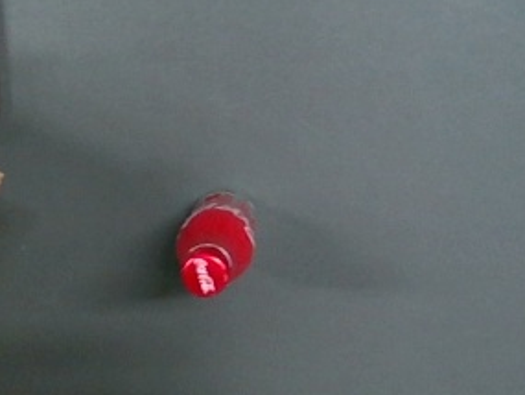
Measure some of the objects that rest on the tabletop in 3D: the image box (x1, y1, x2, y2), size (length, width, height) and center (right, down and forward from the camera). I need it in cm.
1. red bottle: [175, 192, 256, 297], [4.7, 4.4, 19.3], [-2.9, 1.9, 50.2] cm

